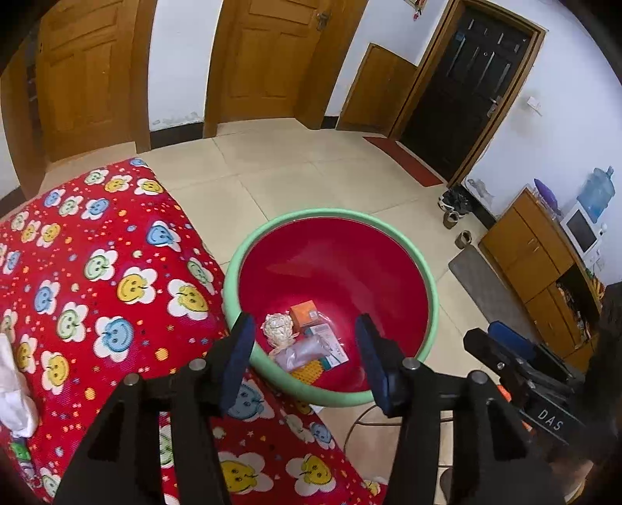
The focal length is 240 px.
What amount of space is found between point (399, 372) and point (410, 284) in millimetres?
250

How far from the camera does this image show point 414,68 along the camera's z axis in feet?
5.23

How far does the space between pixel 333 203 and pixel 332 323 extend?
87.0cm

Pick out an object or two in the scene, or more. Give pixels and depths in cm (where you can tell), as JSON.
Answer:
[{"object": "red basin", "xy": [350, 265], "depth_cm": 37.6}, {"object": "table", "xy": [117, 241], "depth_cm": 17.4}, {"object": "white crumpled wad", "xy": [14, 389]}]

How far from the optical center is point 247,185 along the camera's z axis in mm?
1127

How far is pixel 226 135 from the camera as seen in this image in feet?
4.54

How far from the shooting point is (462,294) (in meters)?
1.07

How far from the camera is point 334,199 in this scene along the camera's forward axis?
4.067ft

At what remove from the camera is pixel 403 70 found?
1574mm

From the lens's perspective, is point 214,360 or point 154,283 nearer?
point 214,360

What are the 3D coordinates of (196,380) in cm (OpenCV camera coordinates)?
(-3.7, 4.0, 6.4)

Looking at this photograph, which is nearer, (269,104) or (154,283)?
(154,283)

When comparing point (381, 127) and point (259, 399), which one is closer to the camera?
point (259, 399)

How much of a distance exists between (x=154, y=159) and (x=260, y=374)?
1384 mm

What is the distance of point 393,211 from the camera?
1.34m

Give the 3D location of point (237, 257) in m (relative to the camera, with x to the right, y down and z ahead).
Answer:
(-0.072, 0.001, 0.238)

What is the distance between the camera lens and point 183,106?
1049 mm

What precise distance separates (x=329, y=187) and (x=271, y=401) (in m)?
1.26
